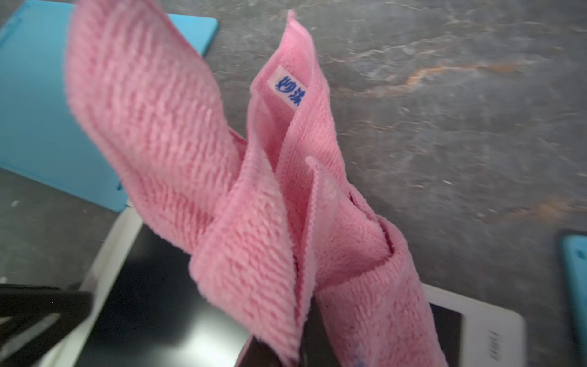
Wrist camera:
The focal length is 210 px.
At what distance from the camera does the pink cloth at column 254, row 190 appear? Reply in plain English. The camera is 59 mm from the pink cloth at column 254, row 190.
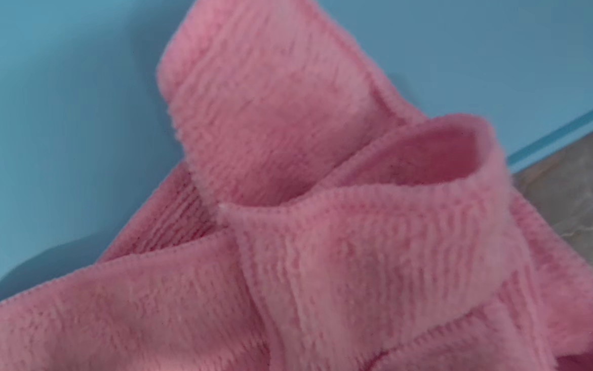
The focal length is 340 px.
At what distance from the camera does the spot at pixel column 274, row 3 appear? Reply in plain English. The camera is 81 mm from the spot at pixel column 274, row 3.
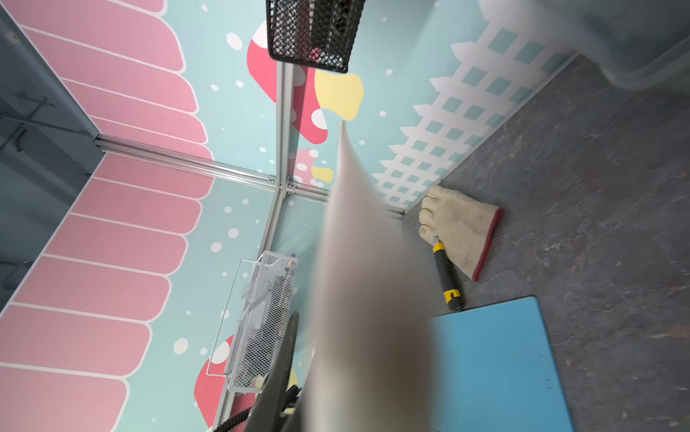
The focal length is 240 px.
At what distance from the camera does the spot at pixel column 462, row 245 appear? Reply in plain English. The camera is 488 mm from the spot at pixel column 462, row 245.
